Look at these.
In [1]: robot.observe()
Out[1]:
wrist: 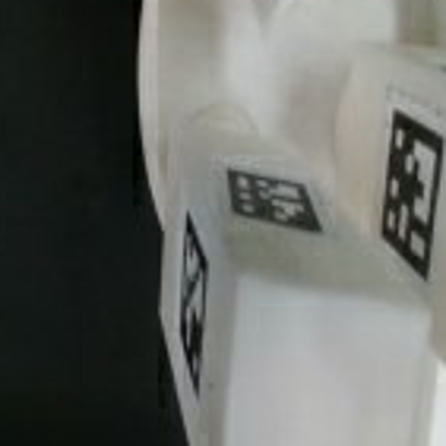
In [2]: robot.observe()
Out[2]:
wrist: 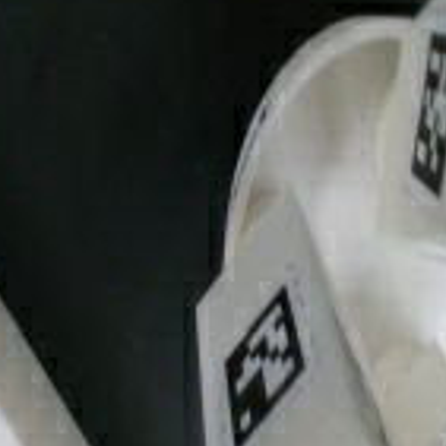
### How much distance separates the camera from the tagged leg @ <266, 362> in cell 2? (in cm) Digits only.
12

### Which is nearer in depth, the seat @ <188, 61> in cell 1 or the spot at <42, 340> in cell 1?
seat @ <188, 61> in cell 1

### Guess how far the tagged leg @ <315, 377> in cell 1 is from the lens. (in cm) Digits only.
9

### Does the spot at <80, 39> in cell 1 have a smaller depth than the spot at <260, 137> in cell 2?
no

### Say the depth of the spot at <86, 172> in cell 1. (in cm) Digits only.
19

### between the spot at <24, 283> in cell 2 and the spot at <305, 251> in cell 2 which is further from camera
spot at <24, 283> in cell 2

